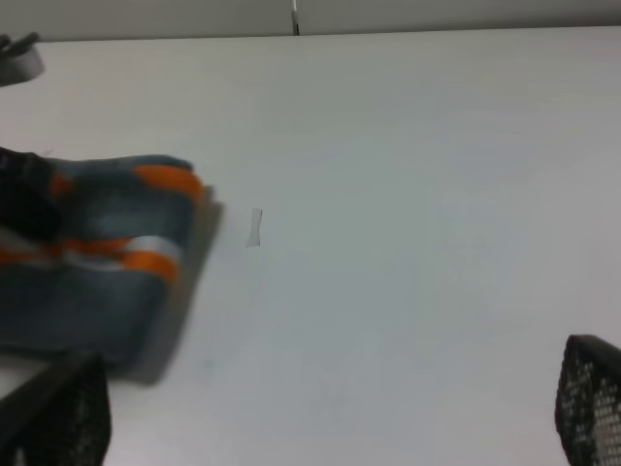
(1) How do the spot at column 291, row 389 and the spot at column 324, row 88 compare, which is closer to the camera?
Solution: The spot at column 291, row 389.
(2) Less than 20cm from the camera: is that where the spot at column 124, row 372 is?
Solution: No.
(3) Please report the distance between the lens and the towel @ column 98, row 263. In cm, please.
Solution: ~40.3cm.
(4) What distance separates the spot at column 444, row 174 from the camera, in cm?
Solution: ~51.3cm.
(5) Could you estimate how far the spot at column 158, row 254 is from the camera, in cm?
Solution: ~40.3cm.
